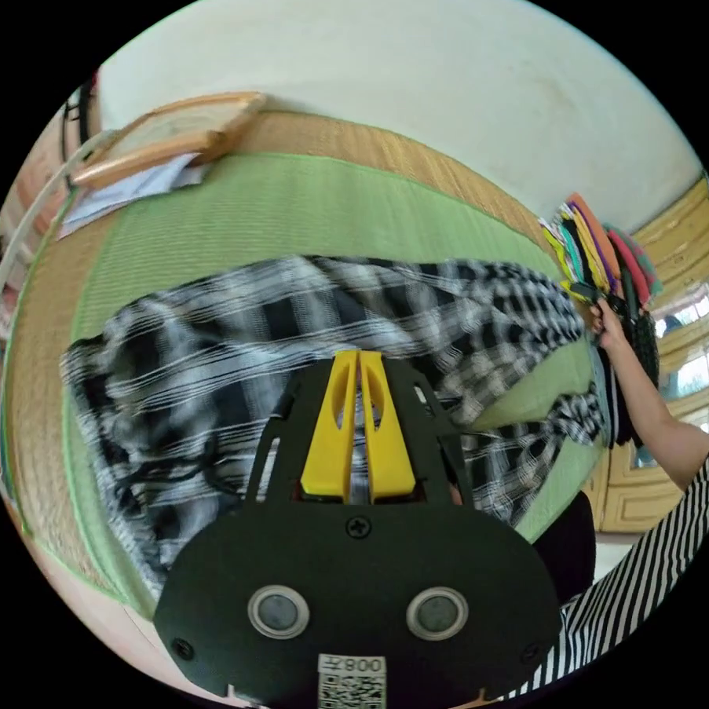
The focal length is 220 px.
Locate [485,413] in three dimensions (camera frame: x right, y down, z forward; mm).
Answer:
(164, 73, 242)

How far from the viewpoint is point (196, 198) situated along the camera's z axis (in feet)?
0.67

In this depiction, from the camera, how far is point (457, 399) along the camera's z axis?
8.91 inches

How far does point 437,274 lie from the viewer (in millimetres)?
275

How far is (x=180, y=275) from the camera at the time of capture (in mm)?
177

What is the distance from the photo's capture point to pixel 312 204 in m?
0.25

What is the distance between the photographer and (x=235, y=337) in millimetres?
179

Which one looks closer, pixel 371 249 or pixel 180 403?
pixel 180 403

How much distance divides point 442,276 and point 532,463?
0.31 metres

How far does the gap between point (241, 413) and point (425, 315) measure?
21.4 cm

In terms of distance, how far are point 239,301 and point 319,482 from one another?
0.595ft

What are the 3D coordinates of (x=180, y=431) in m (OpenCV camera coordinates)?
(-0.145, 0.063, 0.143)

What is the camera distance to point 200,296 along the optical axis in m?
0.18

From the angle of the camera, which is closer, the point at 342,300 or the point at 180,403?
the point at 180,403

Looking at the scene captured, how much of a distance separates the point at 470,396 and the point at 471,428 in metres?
0.04

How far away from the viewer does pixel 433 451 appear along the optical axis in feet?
0.23

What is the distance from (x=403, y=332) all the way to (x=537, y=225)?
862 mm

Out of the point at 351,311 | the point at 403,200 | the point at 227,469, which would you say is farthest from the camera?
the point at 403,200

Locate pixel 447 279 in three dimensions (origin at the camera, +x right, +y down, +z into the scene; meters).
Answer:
(0.128, -0.103, 0.279)

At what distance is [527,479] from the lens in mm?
232

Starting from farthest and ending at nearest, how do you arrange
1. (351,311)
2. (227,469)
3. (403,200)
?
(403,200) → (351,311) → (227,469)

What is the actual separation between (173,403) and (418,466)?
0.19 meters

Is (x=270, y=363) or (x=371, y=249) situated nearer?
(x=270, y=363)
